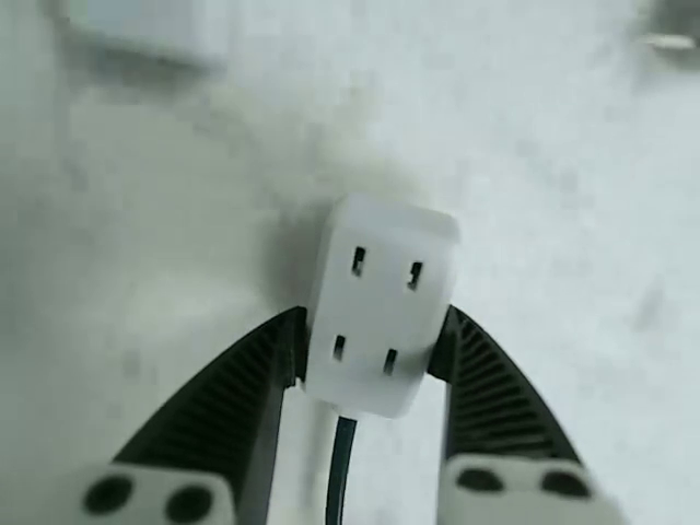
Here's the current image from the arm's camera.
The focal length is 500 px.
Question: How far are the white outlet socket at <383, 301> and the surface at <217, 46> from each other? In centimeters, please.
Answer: Around 8.3 centimeters.

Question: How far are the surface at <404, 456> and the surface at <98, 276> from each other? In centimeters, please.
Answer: Around 11.9 centimeters.

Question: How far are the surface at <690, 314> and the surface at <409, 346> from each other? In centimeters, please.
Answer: Around 10.0 centimeters.

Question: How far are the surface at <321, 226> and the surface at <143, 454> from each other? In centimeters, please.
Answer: Around 8.5 centimeters.

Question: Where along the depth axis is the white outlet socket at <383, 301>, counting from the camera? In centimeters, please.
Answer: Around 11.9 centimeters.

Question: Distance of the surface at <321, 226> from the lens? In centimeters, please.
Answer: Around 15.2 centimeters.

